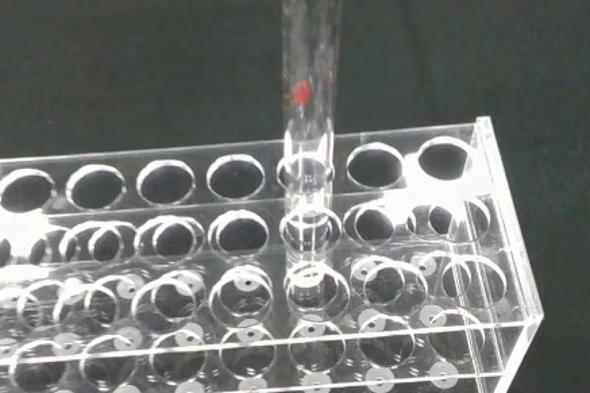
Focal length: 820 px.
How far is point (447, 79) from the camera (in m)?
0.397
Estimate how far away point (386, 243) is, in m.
0.285
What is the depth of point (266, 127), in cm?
38.6
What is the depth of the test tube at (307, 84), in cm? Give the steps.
Physical size ≈ 1.6 cm
Opposite edges: (284, 84), (336, 85)
Size in the image = √((336 - 284)² + (85 - 84)²) = 52 px
Depth = focal length · physical size / size in the image = 820 · 1.6 / 52 = 25.2 cm
